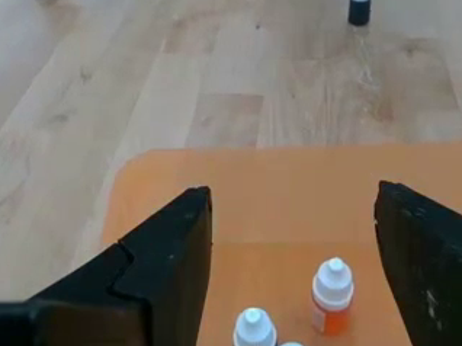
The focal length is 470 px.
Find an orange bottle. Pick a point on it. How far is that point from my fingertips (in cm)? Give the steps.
Where the fingertips would meet: pixel (290, 196), depth ≈ 11.0 cm
Orange bottle: pixel (334, 288), depth ≈ 19.6 cm
Forward = object depth - fingertip depth = 19.6 - 11.0 = 8.6 cm
Right of the fingertips ≈ 2.7 cm
Down from the fingertips ≈ 5.4 cm
Distance = √(forward² + right² + down²) = √(8.6² + 2.7² + 5.4²) = 10.5 cm
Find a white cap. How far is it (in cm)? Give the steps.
Position in the image: (253, 333)
Edge pixels: (234, 335), (276, 335)
Apparent size = 276 - 234 = 42 px
True size ≈ 1.7 cm
Depth = focal length × true size / apparent size = 470 × 1.7 / 42 = 19.0 cm
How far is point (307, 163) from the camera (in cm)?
23.3
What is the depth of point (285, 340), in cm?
22.1
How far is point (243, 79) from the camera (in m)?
0.37
